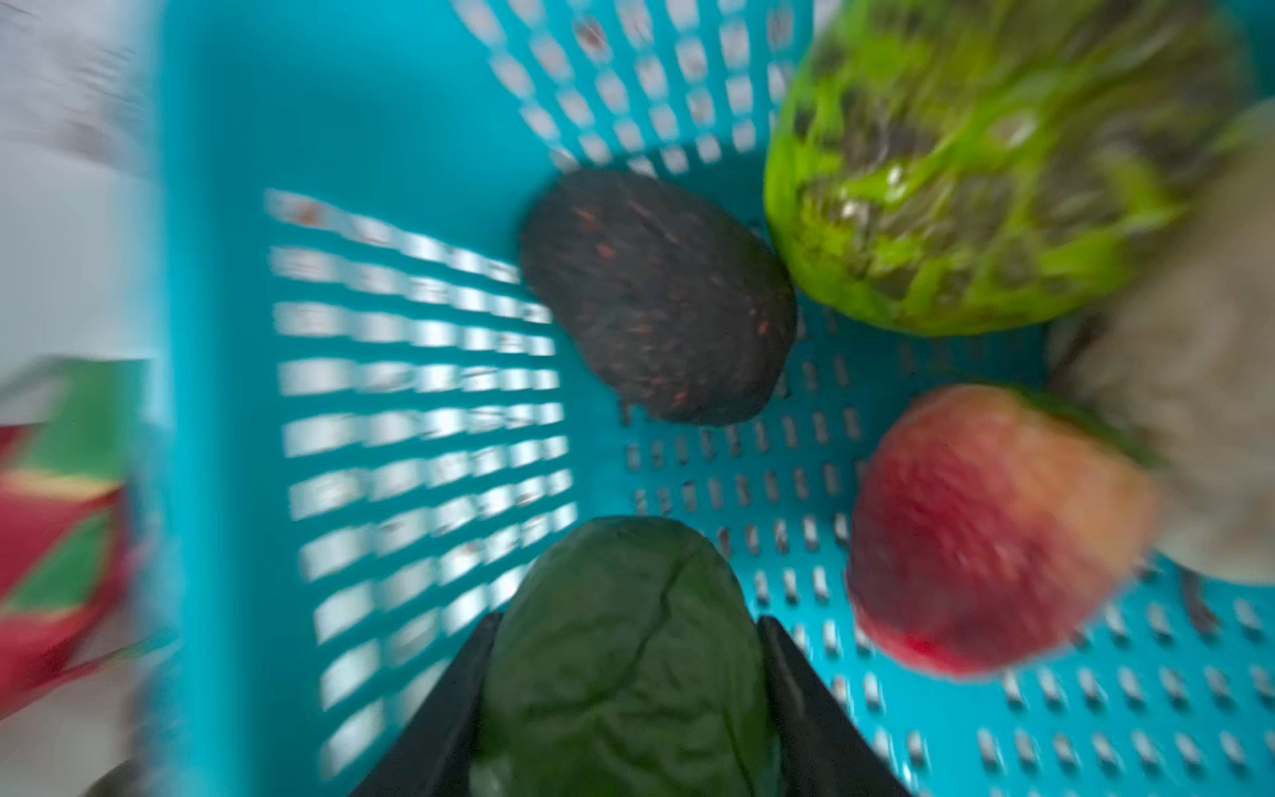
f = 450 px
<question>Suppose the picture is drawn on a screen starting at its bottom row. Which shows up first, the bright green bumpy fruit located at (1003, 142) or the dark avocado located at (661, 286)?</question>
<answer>the dark avocado</answer>
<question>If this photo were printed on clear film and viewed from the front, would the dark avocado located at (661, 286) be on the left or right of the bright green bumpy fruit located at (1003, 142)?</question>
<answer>left</answer>
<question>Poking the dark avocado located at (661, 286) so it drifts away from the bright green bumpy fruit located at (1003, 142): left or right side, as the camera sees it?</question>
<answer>right</answer>
